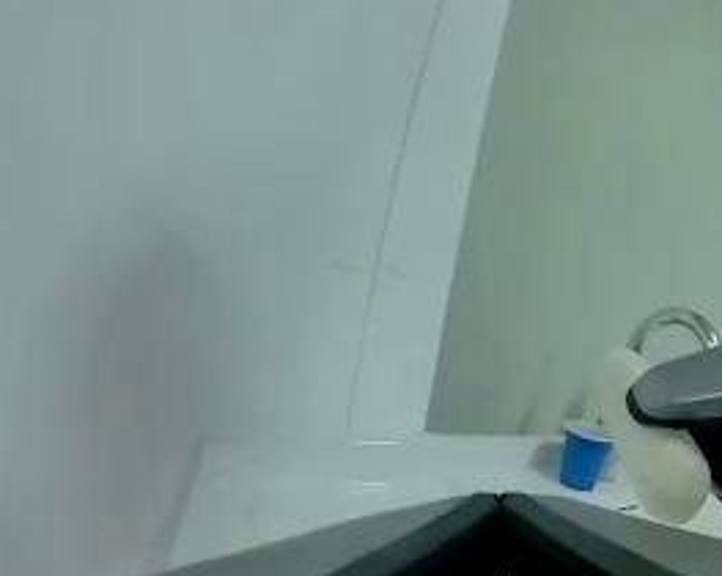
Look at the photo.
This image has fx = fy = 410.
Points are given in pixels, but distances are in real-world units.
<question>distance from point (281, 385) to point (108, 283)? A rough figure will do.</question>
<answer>The distance is about 22 centimetres.</answer>
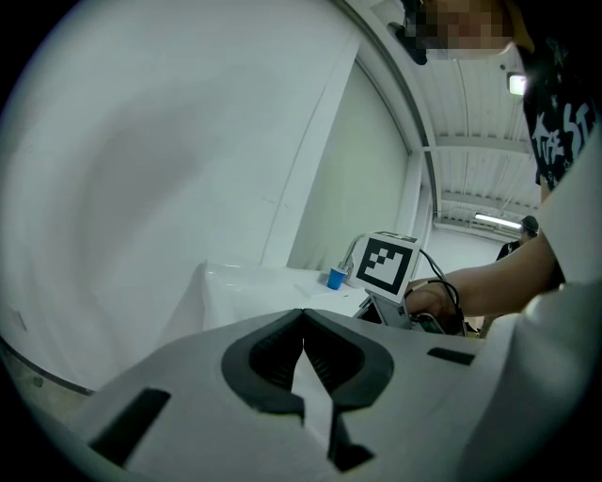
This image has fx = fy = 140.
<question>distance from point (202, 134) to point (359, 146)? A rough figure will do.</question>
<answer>The distance is about 95 centimetres.</answer>
